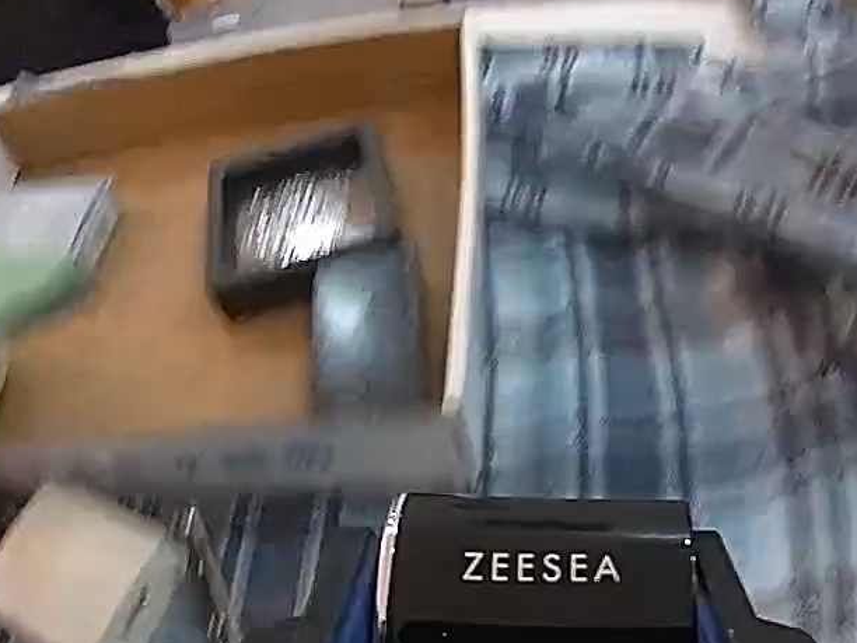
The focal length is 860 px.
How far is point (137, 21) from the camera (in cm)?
146.8
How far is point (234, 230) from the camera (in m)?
0.301
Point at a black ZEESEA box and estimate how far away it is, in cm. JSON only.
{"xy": [509, 605], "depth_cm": 10.2}
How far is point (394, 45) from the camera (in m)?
0.331
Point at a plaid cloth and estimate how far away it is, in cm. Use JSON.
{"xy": [749, 301], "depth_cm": 27.0}
